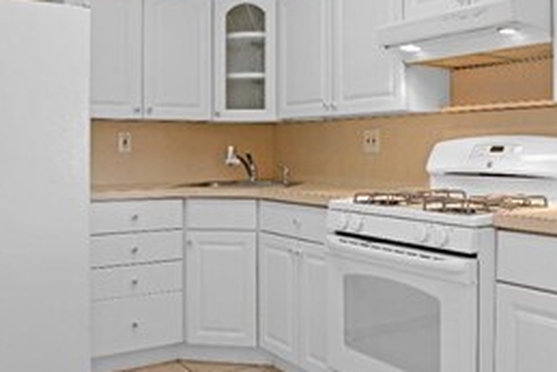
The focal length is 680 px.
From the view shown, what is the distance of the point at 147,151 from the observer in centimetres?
420

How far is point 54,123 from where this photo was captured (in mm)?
3005

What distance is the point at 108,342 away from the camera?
3487 millimetres

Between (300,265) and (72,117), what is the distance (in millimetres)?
1218

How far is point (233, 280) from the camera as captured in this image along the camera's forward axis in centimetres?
357

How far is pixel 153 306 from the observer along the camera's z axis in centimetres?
357

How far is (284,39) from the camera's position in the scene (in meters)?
3.92

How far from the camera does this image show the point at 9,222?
2948 mm

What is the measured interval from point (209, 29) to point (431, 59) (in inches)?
64.7

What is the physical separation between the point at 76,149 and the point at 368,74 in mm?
1369

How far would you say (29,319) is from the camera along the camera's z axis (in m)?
3.02

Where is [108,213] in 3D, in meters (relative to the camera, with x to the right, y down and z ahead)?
(-0.81, 0.13, 3.42)

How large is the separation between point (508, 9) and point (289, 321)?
179 centimetres

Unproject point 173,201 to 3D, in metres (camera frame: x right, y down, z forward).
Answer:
(-0.53, 0.07, 3.57)

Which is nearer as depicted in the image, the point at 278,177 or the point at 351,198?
the point at 351,198

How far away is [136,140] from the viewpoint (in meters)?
4.16

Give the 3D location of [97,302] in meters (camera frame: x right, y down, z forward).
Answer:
(-0.87, 0.56, 3.44)

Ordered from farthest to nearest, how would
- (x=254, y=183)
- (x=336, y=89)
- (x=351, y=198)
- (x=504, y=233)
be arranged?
(x=254, y=183) → (x=336, y=89) → (x=351, y=198) → (x=504, y=233)

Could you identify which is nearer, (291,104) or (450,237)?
(450,237)

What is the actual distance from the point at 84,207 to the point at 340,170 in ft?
4.85

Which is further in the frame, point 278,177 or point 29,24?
point 278,177

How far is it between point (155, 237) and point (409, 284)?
1609 millimetres

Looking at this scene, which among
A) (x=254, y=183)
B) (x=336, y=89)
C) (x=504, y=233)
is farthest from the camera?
(x=254, y=183)
